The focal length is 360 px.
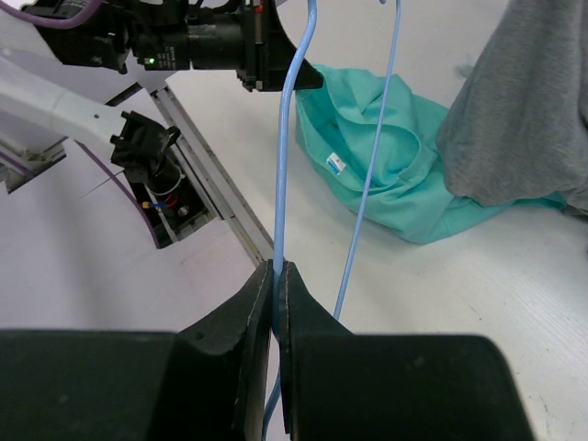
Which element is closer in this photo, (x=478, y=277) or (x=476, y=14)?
(x=478, y=277)

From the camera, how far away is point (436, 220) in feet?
1.505

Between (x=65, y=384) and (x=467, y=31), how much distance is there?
0.783 metres

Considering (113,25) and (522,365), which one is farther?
(522,365)

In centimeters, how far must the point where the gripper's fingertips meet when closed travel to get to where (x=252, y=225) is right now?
43.7

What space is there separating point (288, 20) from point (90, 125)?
50.3 centimetres

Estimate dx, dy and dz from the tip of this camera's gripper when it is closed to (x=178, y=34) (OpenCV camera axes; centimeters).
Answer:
(-10.9, -20.7, 20.6)

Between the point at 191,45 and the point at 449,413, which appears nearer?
the point at 449,413

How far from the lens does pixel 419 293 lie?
46.7 cm

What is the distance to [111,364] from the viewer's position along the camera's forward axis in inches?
1.25

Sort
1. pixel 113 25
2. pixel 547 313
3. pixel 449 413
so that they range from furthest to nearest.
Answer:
pixel 547 313, pixel 113 25, pixel 449 413

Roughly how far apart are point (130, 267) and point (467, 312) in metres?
0.520

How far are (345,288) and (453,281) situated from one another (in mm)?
139

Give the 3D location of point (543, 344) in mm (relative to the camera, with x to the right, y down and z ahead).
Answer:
(285, 135, 406)

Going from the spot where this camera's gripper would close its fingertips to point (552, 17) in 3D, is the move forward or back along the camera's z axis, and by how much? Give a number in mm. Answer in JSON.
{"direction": "forward", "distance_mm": 106}

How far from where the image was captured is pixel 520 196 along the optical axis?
405 mm

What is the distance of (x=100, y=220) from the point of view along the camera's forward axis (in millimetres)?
672

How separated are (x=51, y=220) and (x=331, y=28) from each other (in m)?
0.684

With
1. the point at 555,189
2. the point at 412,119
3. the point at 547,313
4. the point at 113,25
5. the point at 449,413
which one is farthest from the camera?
the point at 412,119

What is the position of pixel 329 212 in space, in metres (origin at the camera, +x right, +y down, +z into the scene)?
(0.054, -0.020, 0.553)

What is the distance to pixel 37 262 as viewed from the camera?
0.669m

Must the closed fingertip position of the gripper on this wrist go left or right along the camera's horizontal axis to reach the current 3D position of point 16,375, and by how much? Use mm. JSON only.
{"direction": "left", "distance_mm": 18}

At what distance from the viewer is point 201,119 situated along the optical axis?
722 mm

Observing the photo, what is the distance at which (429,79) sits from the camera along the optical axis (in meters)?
0.615

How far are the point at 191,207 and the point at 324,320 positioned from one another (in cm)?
57.3

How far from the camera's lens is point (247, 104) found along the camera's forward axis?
0.706m

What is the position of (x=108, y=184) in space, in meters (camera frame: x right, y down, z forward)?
(-0.368, -0.083, 0.710)
